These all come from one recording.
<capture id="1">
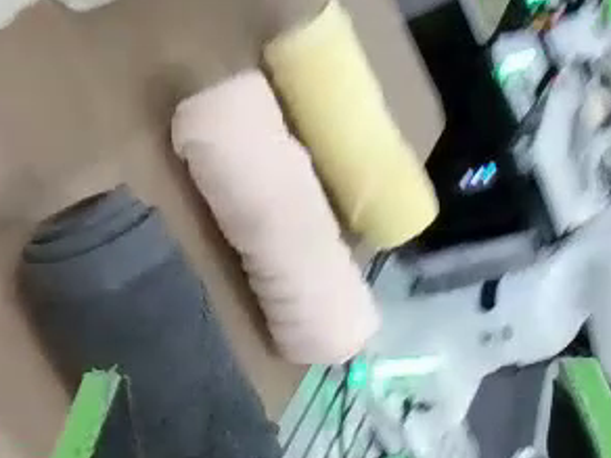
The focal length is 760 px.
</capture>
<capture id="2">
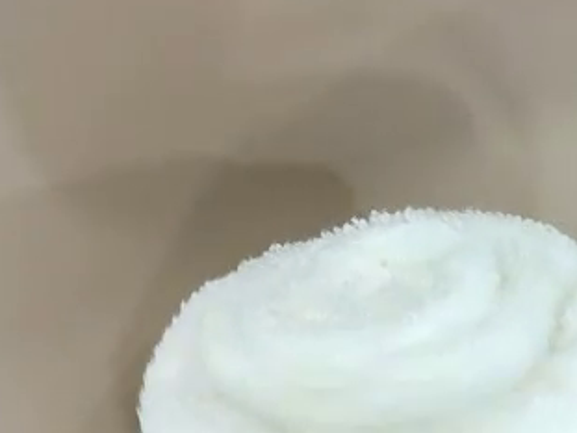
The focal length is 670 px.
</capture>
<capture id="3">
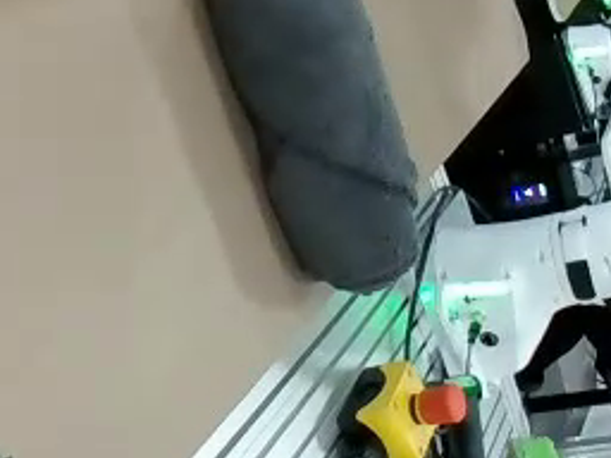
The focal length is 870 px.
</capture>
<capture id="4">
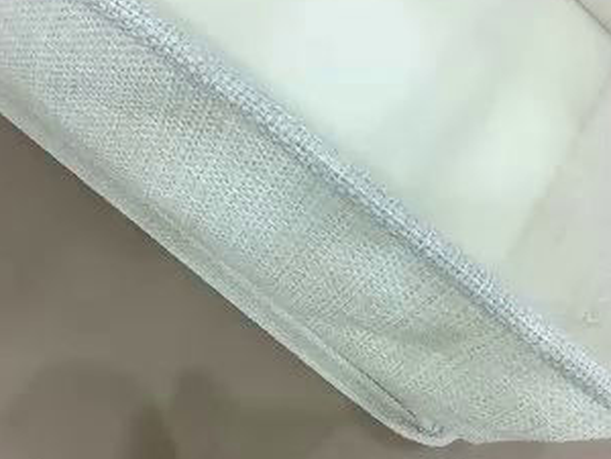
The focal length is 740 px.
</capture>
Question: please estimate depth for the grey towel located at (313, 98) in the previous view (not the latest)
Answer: 445 millimeters.

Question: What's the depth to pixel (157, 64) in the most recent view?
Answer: 135 millimeters.

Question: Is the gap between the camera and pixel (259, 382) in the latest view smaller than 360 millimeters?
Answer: Yes.

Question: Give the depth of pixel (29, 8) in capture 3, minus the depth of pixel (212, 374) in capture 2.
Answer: 265 millimeters.

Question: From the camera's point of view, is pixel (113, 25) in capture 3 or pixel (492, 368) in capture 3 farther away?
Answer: Pixel (492, 368) in capture 3.

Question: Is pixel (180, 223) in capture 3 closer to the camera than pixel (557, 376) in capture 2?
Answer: No.

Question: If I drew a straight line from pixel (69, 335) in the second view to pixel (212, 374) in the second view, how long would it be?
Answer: 51 millimeters.

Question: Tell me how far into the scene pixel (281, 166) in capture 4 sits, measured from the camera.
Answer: 140 millimeters.

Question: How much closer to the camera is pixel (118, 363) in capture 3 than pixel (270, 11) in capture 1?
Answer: 304 millimeters.

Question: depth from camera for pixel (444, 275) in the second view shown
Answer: 92 millimeters.

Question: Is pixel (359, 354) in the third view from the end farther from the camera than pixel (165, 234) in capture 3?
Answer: No.

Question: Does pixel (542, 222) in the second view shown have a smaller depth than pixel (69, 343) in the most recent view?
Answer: Yes.

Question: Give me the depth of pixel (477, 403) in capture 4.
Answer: 181 millimeters.

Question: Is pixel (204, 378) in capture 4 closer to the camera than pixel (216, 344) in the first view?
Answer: Yes.

